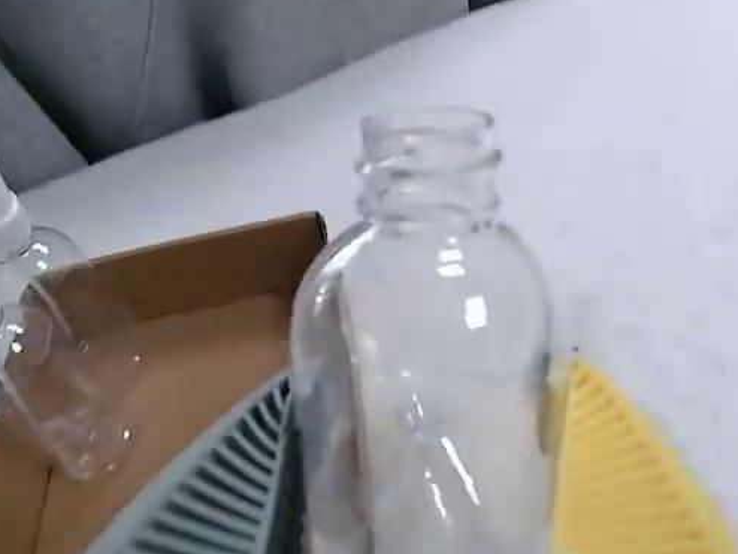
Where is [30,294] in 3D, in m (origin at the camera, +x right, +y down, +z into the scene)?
(-0.143, 0.007, 0.295)

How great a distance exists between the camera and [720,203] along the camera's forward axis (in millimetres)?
373

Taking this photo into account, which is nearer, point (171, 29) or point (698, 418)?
point (698, 418)

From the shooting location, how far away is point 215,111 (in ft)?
1.643

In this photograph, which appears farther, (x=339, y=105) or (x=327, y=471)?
(x=339, y=105)

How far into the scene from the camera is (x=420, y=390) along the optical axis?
100 millimetres

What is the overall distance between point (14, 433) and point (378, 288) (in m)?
0.269

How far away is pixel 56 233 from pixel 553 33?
369mm

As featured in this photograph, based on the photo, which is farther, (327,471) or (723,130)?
(723,130)

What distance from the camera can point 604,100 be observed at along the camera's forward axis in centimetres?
43.8

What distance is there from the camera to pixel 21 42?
422mm

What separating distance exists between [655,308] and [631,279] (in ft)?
0.065

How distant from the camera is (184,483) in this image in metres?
0.094

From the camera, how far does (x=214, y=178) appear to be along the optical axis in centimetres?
44.8

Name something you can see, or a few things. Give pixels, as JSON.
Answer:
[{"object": "uncapped bottle", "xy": [428, 185]}]

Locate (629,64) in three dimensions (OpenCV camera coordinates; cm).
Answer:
(18.1, -14.7, 45.7)

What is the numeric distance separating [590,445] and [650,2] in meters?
0.498

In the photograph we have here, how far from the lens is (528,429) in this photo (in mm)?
103
